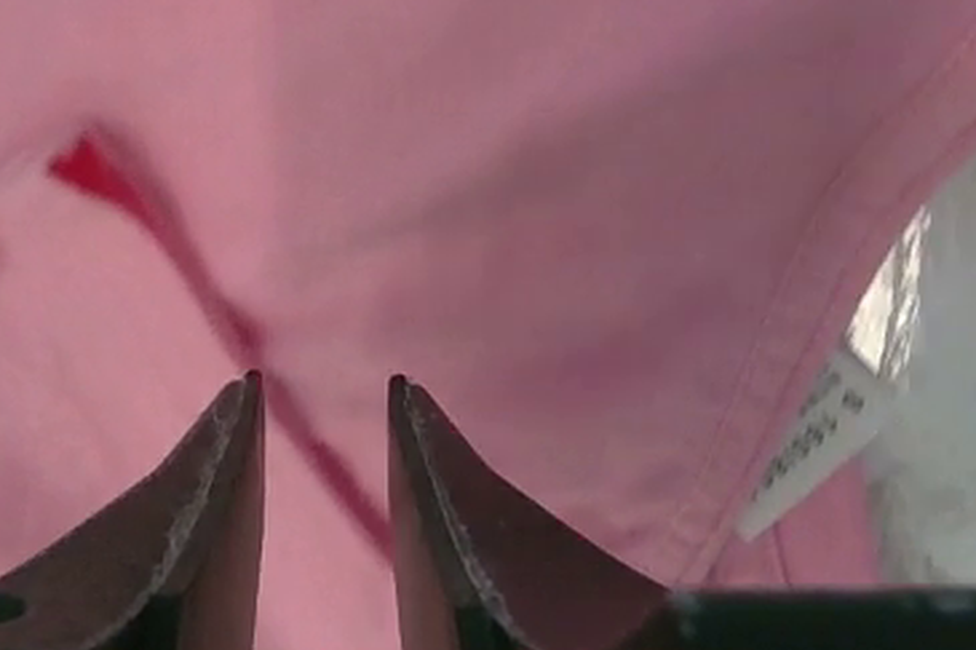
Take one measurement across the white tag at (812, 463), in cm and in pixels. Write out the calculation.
Physical span: about 2.7 cm
Edges: (779, 519), (867, 372)
Apparent span = sqrt((867 - 779)^2 + (519 - 372)^2) = 171 px
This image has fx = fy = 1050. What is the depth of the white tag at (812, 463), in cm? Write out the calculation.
Depth = focal length * physical span / apparent span = 1050 * 2.7 / 171 = 16.6 cm
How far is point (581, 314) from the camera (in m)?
0.16
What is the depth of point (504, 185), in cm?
16.2
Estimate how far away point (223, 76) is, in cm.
17.3
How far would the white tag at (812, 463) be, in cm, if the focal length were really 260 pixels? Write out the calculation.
Depth = focal length * physical span / apparent span = 260 * 2.7 / 171 = 4.1 cm
